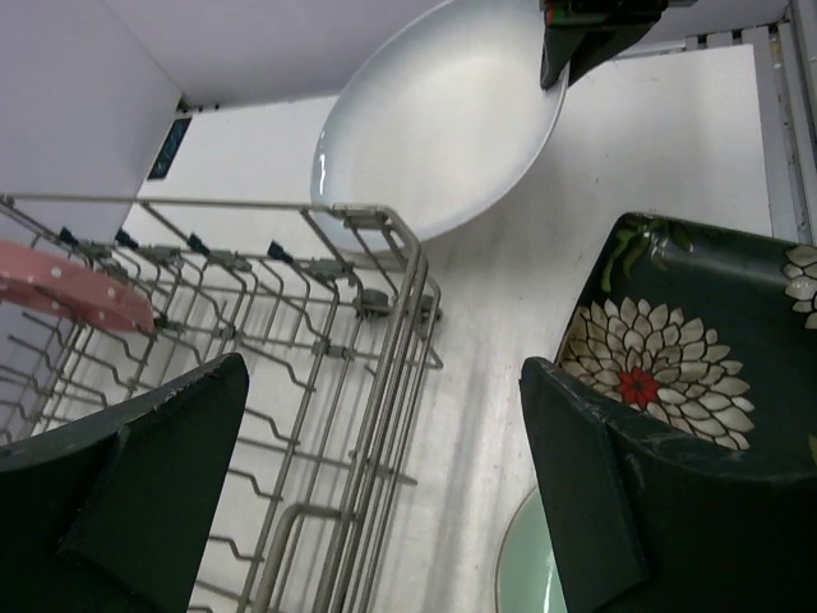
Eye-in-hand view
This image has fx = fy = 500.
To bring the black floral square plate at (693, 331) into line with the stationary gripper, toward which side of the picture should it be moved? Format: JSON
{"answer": "left"}
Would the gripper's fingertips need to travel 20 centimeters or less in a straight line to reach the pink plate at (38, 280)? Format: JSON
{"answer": false}
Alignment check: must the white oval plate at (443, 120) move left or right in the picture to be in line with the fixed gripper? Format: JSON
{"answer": "left"}
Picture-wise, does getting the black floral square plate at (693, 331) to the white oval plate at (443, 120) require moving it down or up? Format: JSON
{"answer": "up"}
